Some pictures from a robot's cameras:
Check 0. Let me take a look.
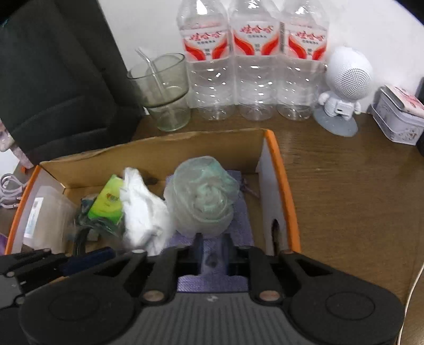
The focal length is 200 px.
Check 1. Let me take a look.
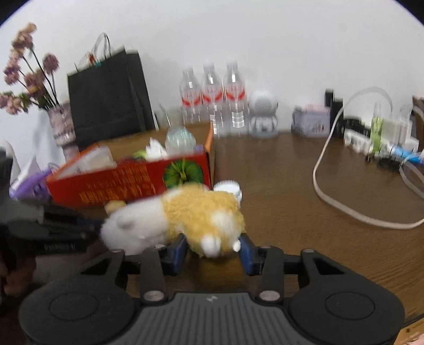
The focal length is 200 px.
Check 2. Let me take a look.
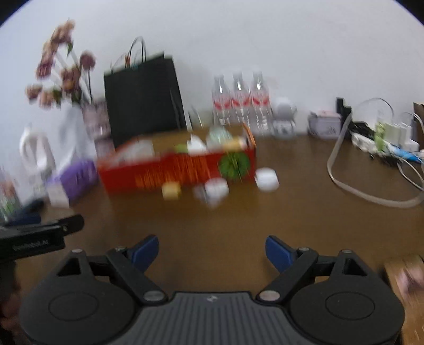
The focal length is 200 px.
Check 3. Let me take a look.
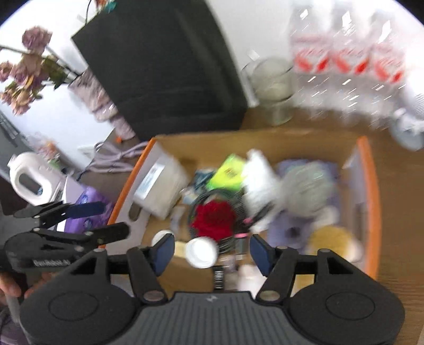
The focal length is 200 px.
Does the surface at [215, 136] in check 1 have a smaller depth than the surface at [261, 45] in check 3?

No

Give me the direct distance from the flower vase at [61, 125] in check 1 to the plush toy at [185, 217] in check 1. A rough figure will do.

About 26 inches

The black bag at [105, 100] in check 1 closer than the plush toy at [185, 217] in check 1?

No

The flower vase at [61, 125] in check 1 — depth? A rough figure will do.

About 20 inches

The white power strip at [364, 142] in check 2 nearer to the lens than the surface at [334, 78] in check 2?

Yes

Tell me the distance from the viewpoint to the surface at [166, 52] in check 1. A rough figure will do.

About 19 inches

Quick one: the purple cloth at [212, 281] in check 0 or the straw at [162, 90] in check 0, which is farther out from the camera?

The straw

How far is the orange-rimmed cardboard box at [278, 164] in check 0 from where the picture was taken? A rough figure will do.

About 6 inches

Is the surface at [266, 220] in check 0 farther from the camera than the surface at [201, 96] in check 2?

No

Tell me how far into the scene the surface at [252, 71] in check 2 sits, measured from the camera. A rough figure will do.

About 22 inches

